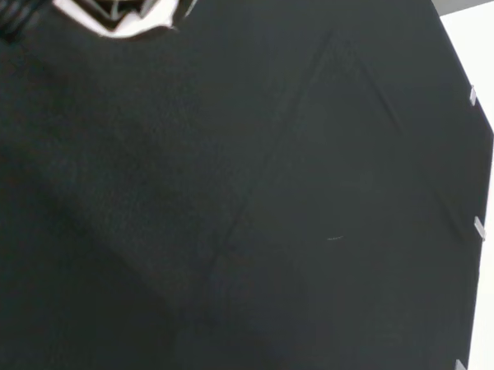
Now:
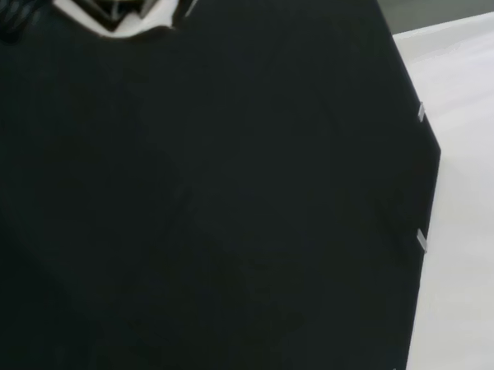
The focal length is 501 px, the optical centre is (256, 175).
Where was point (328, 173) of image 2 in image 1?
[384, 163]
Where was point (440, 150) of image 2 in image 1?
[493, 134]
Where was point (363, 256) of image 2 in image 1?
[422, 245]
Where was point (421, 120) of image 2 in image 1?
[473, 104]
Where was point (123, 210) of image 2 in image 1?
[195, 205]
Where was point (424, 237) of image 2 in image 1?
[482, 224]
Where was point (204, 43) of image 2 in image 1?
[261, 38]
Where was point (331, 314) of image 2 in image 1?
[393, 304]
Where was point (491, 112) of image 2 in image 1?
out of view
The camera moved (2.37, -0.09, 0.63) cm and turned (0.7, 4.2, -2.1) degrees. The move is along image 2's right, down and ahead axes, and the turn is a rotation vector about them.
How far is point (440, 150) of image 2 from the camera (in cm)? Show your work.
Same point in image 1: (493, 134)
Lens distortion: small
Without the rotation = (493, 134) rotated by (-0.7, -4.2, 2.1) degrees = (450, 149)
Shift in x = 450 − 440 = 10 px
Pixels from centre = 450 − 256 = 194 px
Depth = (focal length × move right − pixels from centre × move ahead) ÷ shift = (501 × 2.37 − 194 × 0.63) ÷ 10 = (1187.37 − 122.22) ÷ 10 = 1065.15 ÷ 10 = 106.5 cm
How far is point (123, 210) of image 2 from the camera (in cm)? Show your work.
Same point in image 1: (195, 205)
Lens distortion: small
Without the rotation = (195, 205) rotated by (-0.7, -4.2, 2.1) degrees = (156, 209)
Shift in x = 156 − 123 = 33 px
Pixels from centre = 156 − 256 = -100 px
Depth = (focal length × move right − pixels from centre × move ahead) ÷ shift = (501 × 2.37 − (-100) × 0.63) ÷ 33 = (1187.37 − (-63)) ÷ 33 = 1250.37 ÷ 33 = 37.9 cm
